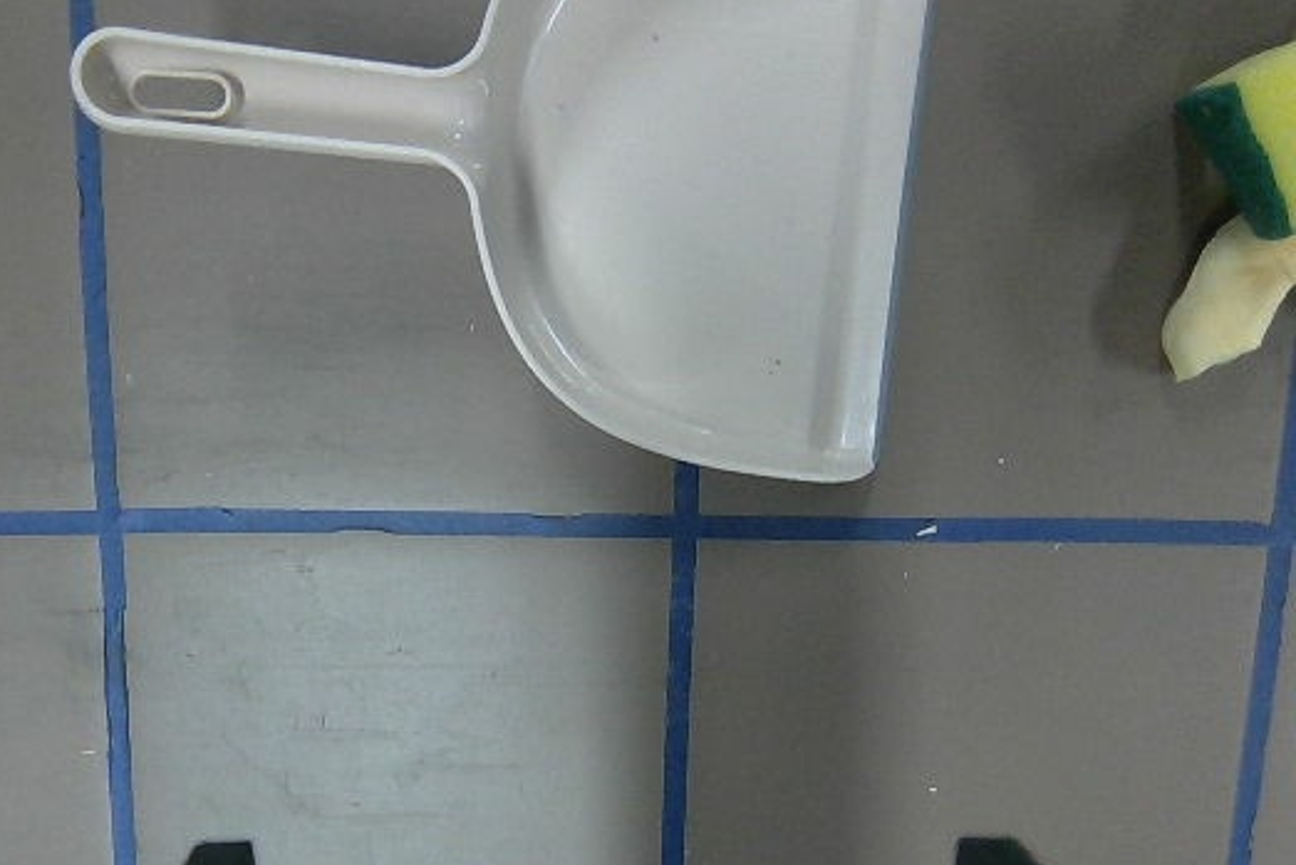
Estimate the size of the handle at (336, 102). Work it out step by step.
Real span ≈ 12.8 cm
Opposite edges: (73, 72), (480, 119)
Span in the image = sqrt((480 - 73)^2 + (119 - 72)^2) = 410 px
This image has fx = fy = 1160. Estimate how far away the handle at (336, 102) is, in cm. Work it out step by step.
Distance = focal length * real span / span in the image = 1160 * 12.8 / 410 = 36.2 cm
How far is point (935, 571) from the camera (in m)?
0.47
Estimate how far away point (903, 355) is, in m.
0.45
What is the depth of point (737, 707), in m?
0.48
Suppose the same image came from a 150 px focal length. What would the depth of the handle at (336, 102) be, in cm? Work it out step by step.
Distance = focal length * real span / span in the image = 150 * 12.8 / 410 = 4.7 cm
